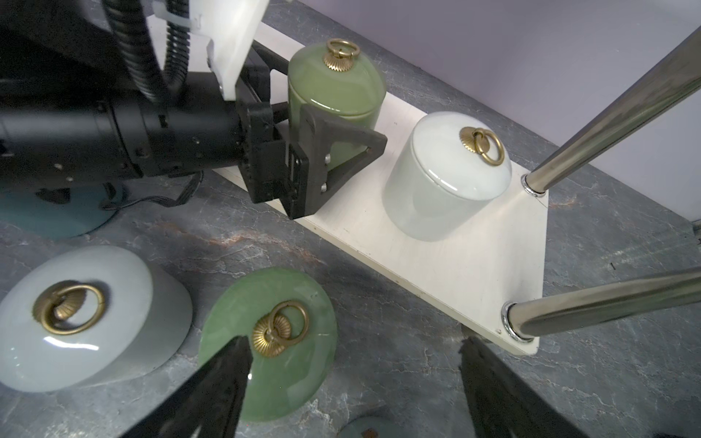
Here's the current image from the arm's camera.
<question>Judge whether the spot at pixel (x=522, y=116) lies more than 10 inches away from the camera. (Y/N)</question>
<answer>Y</answer>
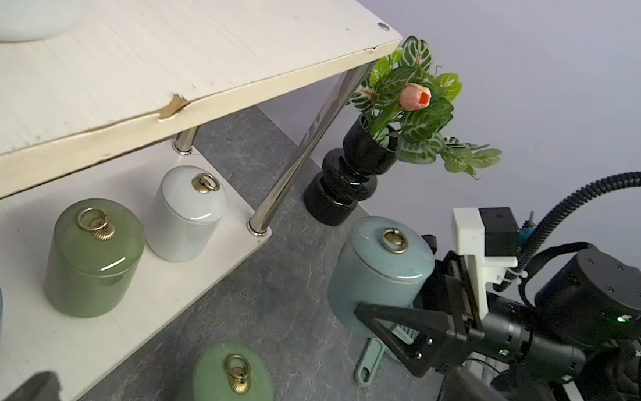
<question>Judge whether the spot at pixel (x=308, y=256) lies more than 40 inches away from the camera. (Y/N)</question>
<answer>N</answer>
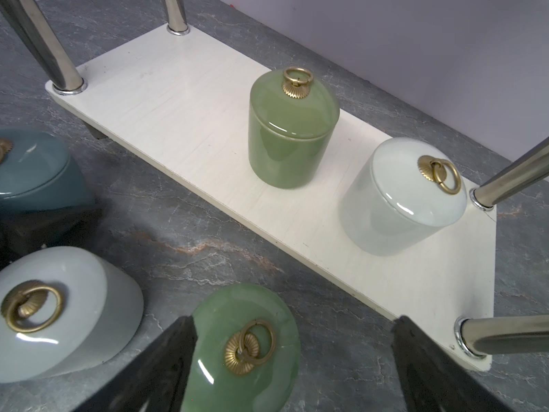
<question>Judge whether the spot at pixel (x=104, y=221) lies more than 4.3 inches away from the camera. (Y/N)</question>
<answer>Y</answer>
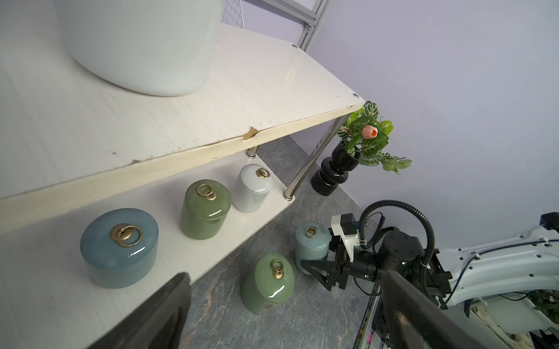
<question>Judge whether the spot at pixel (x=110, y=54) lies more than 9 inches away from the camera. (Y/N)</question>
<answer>N</answer>
